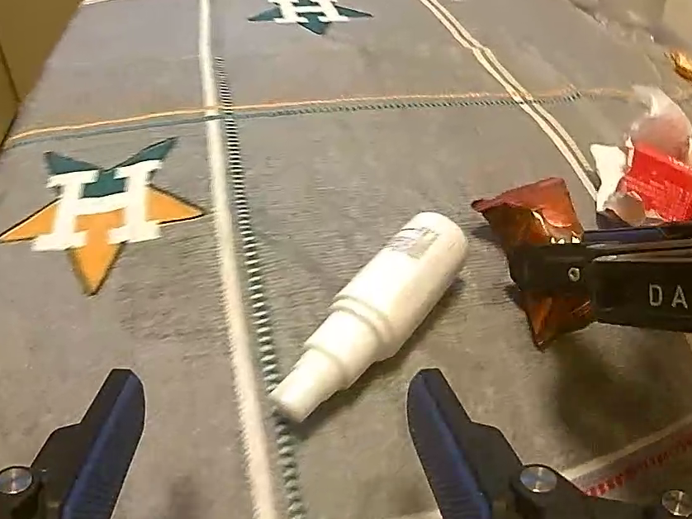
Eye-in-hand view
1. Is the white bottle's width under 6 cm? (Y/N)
Y
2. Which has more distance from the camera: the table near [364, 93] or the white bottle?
the table
